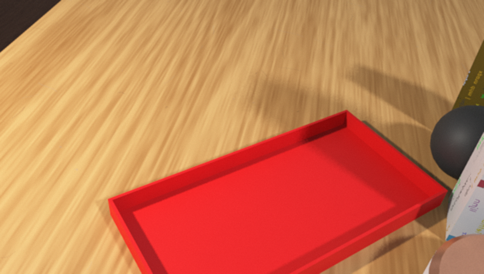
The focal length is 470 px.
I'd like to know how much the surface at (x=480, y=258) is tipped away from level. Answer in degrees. 0°
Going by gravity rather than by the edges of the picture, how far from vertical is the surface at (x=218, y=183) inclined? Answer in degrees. 90°
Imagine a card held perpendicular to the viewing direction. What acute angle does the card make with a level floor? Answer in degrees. 50°
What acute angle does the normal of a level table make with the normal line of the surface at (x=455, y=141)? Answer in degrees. 64°
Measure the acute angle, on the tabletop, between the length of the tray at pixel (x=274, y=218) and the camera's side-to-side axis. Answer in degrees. 32°
